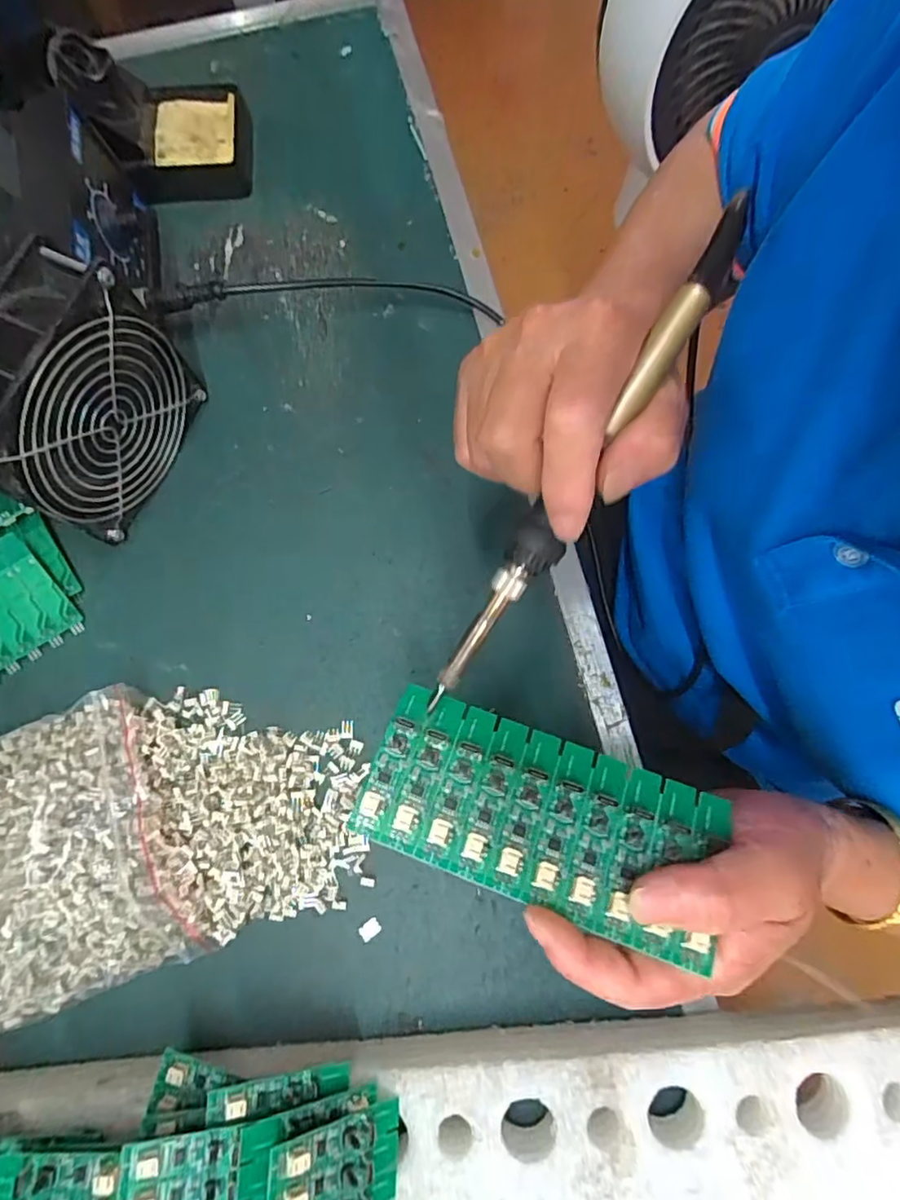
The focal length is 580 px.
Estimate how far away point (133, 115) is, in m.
0.35
